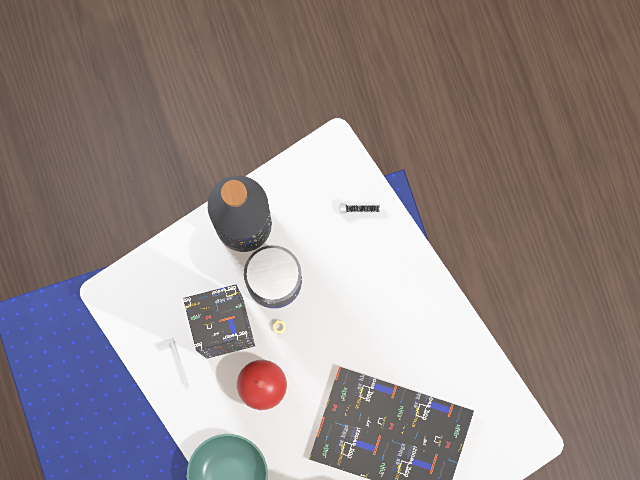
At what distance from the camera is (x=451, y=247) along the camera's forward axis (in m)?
3.194

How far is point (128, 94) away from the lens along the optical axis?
3223mm

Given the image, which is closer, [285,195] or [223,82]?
[285,195]

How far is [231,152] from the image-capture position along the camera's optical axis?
10.537ft

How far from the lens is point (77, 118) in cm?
321.7

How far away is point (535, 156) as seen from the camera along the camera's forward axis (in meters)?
3.214

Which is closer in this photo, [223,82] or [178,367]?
[178,367]

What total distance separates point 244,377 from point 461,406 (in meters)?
0.291

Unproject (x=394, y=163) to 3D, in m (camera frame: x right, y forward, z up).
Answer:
(0.138, 3.211, 0.142)

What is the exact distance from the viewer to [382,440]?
228.9 centimetres

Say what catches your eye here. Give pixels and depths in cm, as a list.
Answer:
- hex key [176, 357]: 230.7 cm
- bolt [357, 208]: 232.3 cm

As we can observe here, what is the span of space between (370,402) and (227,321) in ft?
0.946

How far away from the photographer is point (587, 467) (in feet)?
10.333

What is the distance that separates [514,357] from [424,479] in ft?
3.017

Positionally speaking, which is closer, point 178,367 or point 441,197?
point 178,367

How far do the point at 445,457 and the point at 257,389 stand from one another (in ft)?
0.873

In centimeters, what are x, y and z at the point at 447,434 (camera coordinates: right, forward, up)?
(16.8, 229.0, -25.7)

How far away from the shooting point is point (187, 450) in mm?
2299
